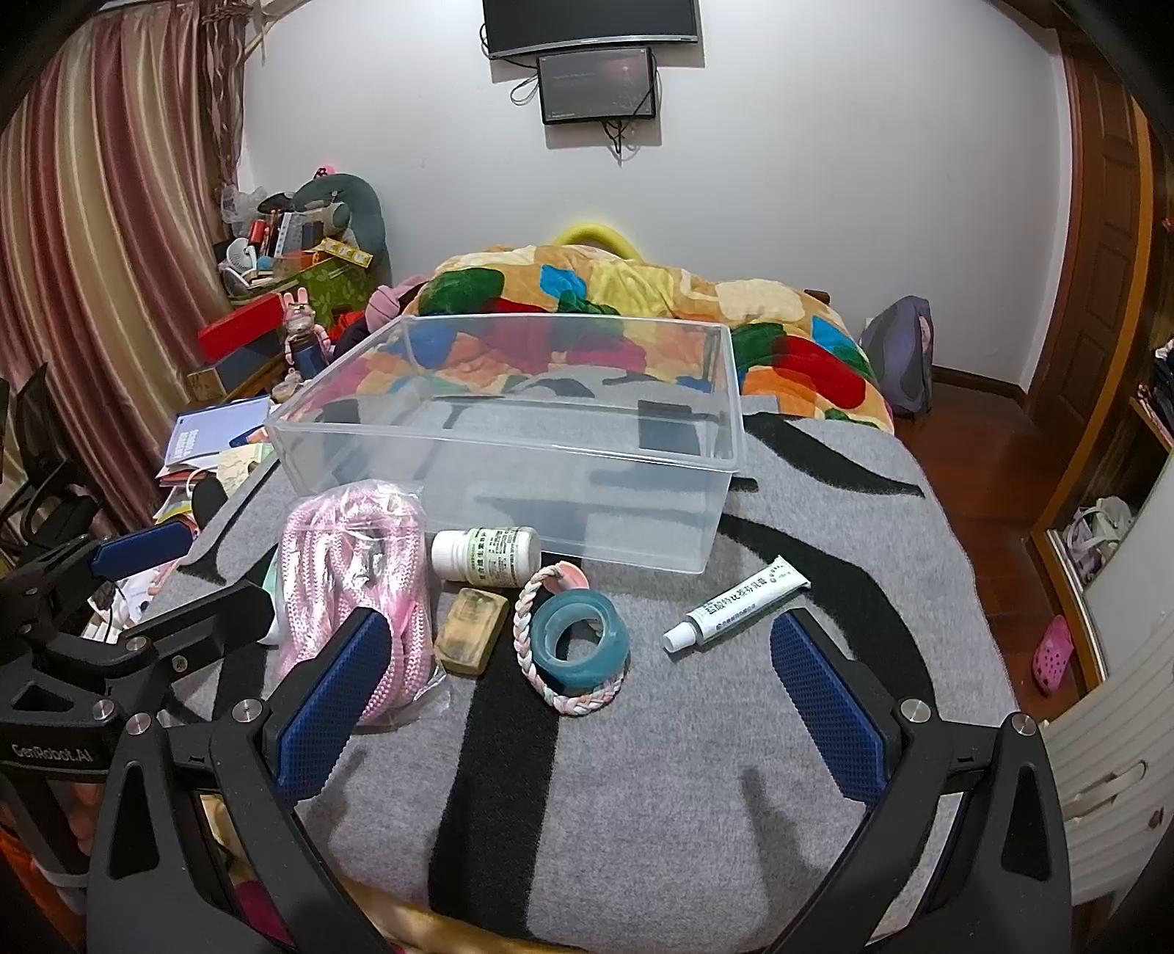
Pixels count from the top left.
Along the image's vertical axis, the box at pixel [596, 432] is displaced from the teal tape roll in this direction: up.
Relative to the teal tape roll, the white ointment tube is on the right in the image.
Measured against the white ointment tube, the box at pixel [596, 432] falls to the left in the image.
